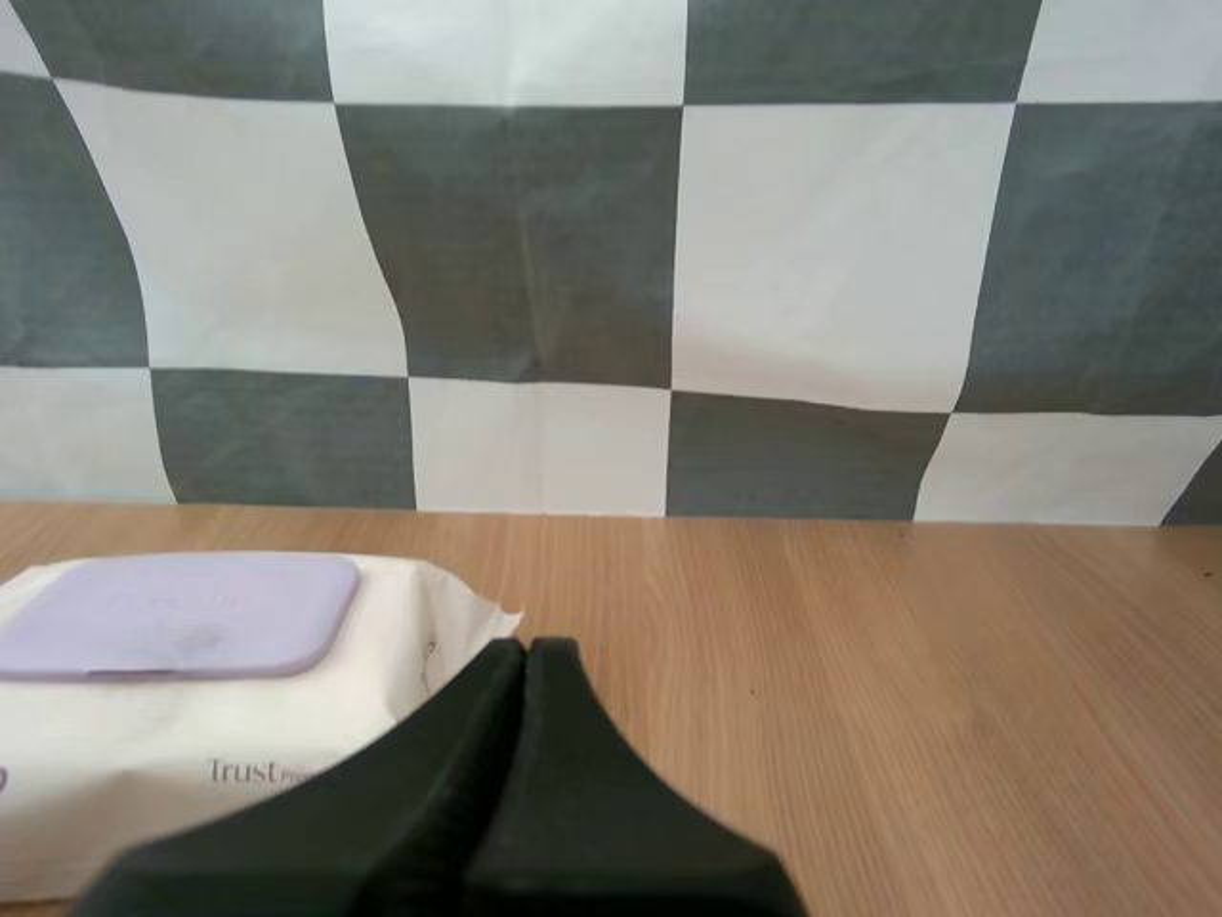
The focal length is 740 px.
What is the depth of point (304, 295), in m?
0.407
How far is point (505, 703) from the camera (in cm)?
9.4
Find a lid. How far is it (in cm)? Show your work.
Position in the image: (182, 616)
Endpoints: (12, 618), (344, 618)
Apparent span = 344 - 12 = 332 px
True span ≈ 11.2 cm
Distance from the camera = focal length × true span / apparent span = 740 × 11.2 / 332 = 25.0 cm
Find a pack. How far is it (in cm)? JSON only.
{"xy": [212, 726], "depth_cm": 21.9}
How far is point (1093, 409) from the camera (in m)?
0.411
